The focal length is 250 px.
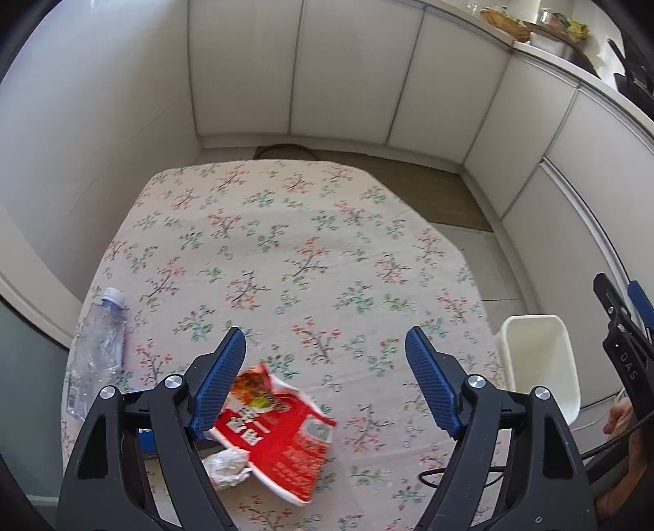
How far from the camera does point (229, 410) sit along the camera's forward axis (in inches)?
7.38

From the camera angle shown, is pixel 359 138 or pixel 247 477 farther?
pixel 359 138

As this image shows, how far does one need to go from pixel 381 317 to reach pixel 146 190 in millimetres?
480

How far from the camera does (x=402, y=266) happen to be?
0.359 metres

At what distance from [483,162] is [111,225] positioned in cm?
130.3

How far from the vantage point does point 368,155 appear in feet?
3.353

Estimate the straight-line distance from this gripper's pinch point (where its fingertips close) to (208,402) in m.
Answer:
0.074

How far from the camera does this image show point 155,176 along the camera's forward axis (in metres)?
0.416

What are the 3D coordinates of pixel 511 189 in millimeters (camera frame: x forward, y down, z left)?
(708, -285, -675)

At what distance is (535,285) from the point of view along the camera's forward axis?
0.611m

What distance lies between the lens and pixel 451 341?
296mm

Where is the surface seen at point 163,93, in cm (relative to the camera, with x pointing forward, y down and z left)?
(52.2, -54.4, 51.2)

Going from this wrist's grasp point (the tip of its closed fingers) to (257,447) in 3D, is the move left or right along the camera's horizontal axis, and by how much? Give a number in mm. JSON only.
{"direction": "left", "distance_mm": 63}

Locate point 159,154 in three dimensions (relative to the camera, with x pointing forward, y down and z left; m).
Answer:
(0.610, -0.357, 0.532)

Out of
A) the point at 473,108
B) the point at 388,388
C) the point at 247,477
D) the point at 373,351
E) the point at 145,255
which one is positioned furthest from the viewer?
the point at 473,108

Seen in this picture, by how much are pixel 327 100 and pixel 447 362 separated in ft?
3.154

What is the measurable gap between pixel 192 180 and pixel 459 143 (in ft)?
3.479

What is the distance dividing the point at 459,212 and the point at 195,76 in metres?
1.159

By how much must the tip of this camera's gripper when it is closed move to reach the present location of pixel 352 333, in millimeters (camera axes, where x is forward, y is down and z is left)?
(159, 44, -30)

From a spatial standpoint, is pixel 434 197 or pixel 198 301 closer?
pixel 198 301

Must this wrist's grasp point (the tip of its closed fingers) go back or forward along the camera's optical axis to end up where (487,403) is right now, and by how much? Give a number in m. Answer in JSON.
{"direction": "back", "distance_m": 0.072}

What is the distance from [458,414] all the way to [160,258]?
0.376m

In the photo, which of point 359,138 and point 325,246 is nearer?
point 325,246

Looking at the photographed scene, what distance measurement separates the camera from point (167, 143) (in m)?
0.643

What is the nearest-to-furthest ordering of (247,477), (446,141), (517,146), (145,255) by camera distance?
1. (247,477)
2. (145,255)
3. (517,146)
4. (446,141)

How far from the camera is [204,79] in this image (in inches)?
25.69

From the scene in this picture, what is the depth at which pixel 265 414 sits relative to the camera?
0.196m
